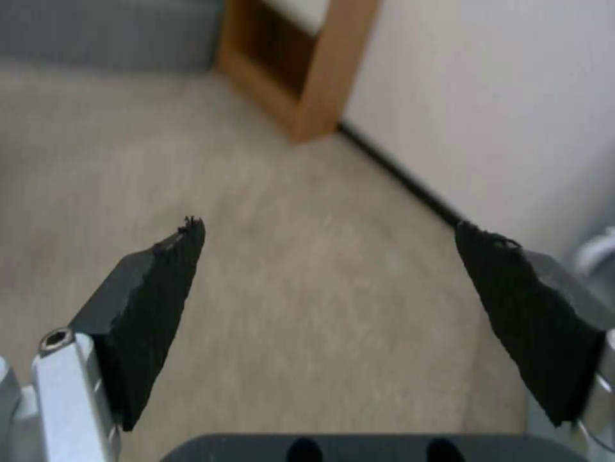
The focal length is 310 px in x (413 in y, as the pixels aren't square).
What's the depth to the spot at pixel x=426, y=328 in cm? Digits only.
71.4
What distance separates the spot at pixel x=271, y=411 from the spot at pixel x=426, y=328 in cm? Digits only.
42.1
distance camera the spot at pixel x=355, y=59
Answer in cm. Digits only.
112.4
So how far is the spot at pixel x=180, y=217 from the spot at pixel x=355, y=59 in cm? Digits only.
79.9
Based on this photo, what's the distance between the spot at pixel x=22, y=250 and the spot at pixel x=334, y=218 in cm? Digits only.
63.2
